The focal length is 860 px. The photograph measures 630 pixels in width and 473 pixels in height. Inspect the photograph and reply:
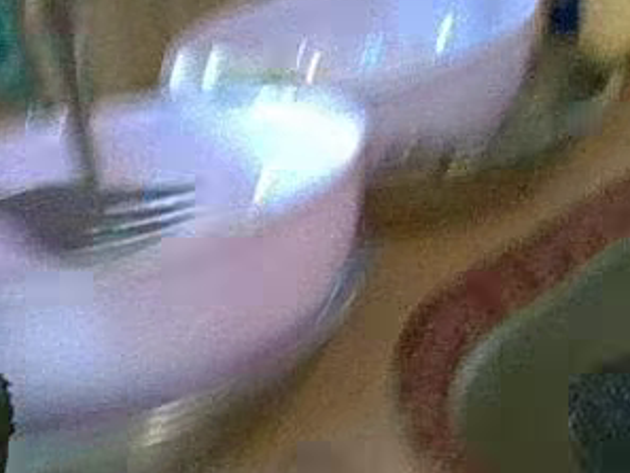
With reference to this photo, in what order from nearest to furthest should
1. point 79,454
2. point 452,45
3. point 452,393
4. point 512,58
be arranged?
point 79,454, point 452,393, point 512,58, point 452,45

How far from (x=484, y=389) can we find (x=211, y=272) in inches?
4.42

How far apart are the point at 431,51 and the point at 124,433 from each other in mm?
235

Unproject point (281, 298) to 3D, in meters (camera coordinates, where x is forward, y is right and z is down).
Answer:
(0.208, -0.009, 0.015)

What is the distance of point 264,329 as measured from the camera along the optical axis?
0.684 feet

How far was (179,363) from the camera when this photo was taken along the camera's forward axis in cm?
19.7

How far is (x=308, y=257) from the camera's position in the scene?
21.0 cm

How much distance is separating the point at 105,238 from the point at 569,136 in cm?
17.0

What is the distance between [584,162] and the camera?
0.352 meters

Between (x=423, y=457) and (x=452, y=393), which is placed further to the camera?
(x=452, y=393)

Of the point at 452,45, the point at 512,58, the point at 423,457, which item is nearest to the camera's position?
the point at 423,457

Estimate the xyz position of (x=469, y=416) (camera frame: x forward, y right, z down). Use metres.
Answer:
(0.249, 0.045, 0.053)

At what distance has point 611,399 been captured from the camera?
0.304ft

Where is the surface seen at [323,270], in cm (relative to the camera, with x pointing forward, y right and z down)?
(21.9, 0.2, 0.9)

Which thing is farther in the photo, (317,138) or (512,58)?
(512,58)

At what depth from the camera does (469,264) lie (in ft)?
0.962

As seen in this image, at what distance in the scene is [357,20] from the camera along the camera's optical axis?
0.390 metres

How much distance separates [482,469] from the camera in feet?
0.678

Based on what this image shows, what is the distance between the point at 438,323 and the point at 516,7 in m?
0.136

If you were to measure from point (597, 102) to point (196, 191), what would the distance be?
147mm

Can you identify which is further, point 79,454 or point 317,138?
point 317,138

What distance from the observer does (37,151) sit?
28.6cm

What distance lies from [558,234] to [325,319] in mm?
119
